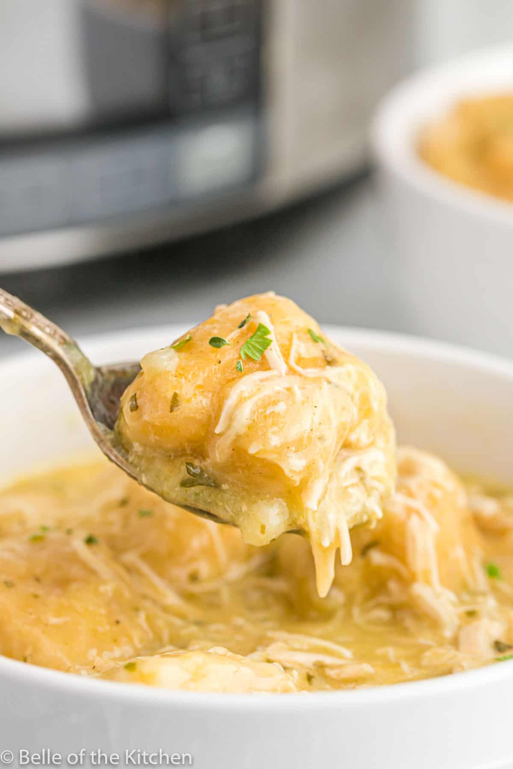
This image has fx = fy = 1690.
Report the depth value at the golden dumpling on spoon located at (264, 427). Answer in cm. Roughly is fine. 30 centimeters
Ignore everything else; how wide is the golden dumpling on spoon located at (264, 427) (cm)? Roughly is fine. 5 centimeters
